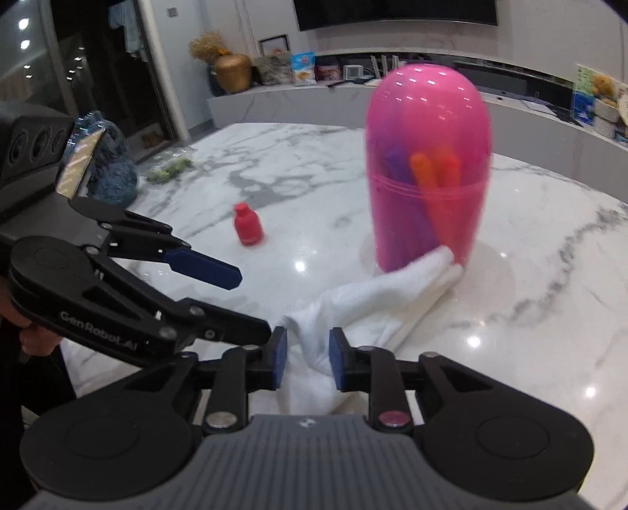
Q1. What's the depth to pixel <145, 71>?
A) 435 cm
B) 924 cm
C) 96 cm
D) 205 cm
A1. D

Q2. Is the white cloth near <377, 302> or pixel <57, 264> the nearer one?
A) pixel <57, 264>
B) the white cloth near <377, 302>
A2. A

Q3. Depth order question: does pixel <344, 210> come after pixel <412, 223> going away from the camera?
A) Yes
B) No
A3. A

